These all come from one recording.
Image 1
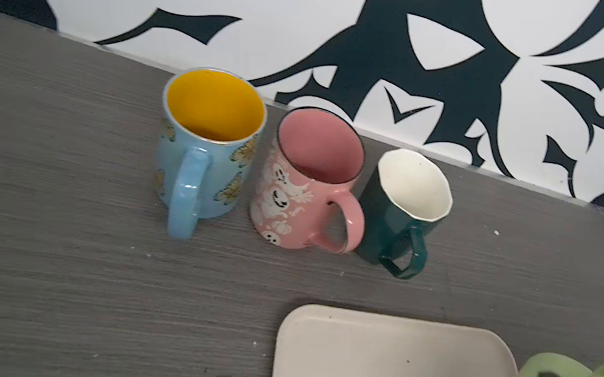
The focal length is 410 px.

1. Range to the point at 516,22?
47.9cm
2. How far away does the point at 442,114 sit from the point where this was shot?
59.3cm
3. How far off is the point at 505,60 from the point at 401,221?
30.7cm
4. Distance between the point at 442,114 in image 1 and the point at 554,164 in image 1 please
24.7cm
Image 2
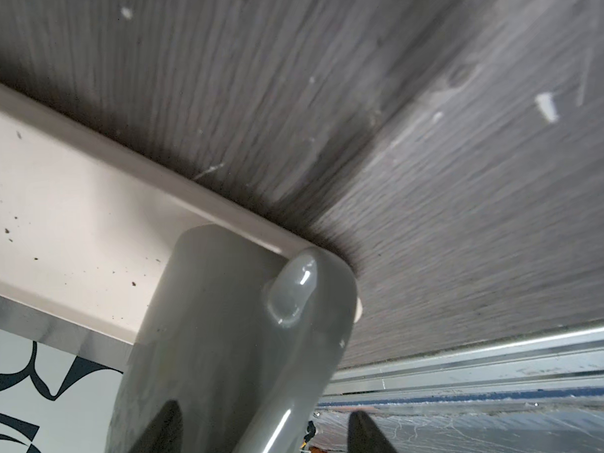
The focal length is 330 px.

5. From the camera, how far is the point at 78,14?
8.0cm
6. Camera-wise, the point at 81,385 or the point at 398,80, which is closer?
The point at 398,80
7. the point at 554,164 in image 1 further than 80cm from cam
No
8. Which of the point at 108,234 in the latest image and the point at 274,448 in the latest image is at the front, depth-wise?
The point at 274,448 in the latest image
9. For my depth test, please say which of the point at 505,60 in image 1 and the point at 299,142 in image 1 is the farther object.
The point at 505,60 in image 1
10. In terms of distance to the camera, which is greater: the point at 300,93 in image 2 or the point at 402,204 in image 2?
The point at 402,204 in image 2
